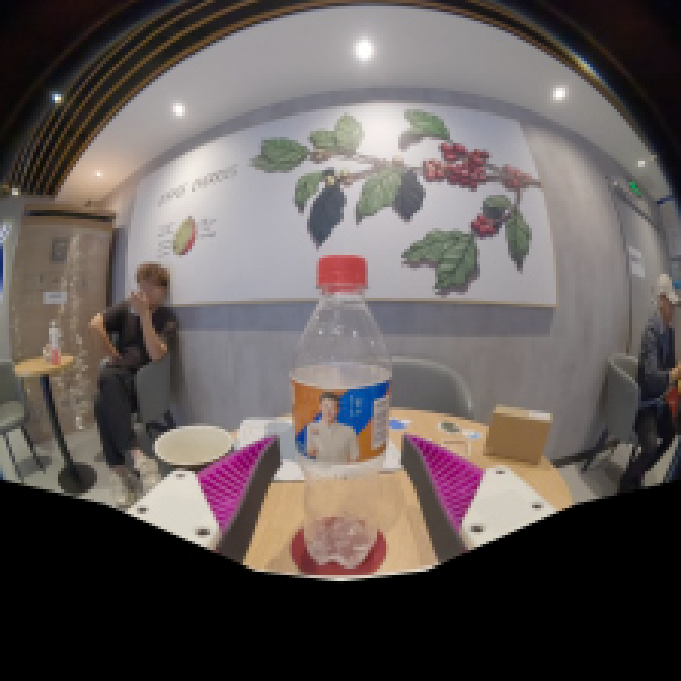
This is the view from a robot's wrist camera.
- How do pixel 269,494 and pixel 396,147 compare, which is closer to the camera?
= pixel 269,494
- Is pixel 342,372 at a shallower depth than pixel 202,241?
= Yep
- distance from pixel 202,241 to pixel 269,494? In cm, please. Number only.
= 153.9
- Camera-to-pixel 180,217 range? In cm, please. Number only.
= 139.2
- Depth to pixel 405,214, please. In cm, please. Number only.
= 114.0
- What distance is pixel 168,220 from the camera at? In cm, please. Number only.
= 141.9
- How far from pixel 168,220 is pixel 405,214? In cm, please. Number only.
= 155.0
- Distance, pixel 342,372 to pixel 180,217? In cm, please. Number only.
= 184.5
